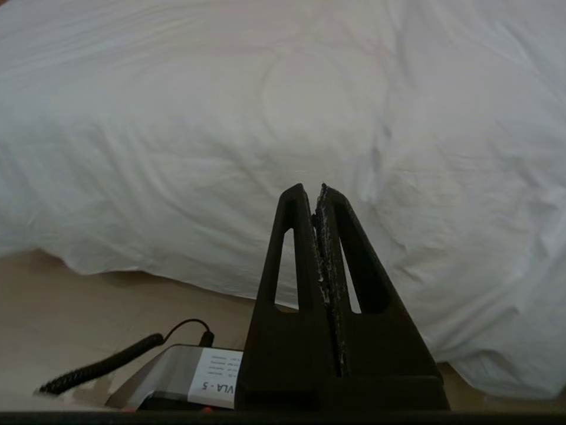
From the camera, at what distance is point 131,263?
92.5 cm

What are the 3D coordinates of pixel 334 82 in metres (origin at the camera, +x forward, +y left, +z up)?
(0.609, -0.082, 0.207)

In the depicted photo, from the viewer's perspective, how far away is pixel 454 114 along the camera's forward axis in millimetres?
468

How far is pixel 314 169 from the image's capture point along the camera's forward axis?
1.947 ft

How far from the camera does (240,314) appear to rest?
100.4 centimetres

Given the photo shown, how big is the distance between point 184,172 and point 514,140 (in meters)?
0.520

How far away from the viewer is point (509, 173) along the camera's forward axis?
0.450 m

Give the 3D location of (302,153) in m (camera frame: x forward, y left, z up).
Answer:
(0.594, -0.029, 0.091)

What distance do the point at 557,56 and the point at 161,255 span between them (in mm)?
772

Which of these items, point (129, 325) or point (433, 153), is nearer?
point (433, 153)

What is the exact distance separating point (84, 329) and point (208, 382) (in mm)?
635

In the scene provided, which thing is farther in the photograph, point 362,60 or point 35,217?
point 35,217

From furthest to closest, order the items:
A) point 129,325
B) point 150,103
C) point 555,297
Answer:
point 129,325 → point 150,103 → point 555,297

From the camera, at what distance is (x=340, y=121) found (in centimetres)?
57.1

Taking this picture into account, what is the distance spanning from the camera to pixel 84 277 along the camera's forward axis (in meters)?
1.216

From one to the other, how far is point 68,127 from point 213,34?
0.359m

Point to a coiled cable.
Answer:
[104, 366]

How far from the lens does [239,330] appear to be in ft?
3.211
